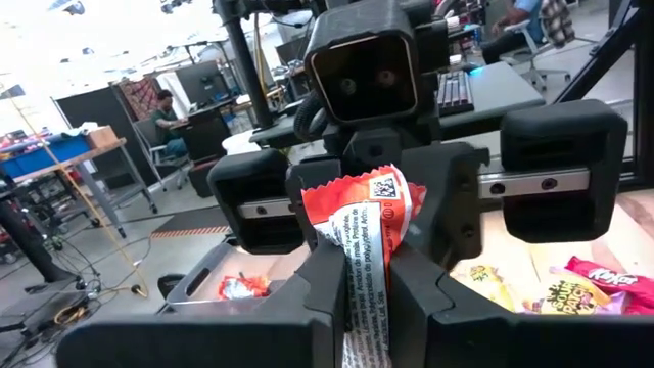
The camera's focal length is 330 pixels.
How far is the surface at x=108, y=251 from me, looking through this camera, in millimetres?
about 3459 millimetres
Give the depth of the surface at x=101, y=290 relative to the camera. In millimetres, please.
about 2716 millimetres
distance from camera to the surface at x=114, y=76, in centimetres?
about 471 centimetres
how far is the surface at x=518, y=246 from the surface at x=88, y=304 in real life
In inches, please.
about 125 inches
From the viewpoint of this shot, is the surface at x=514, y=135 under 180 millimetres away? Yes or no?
yes
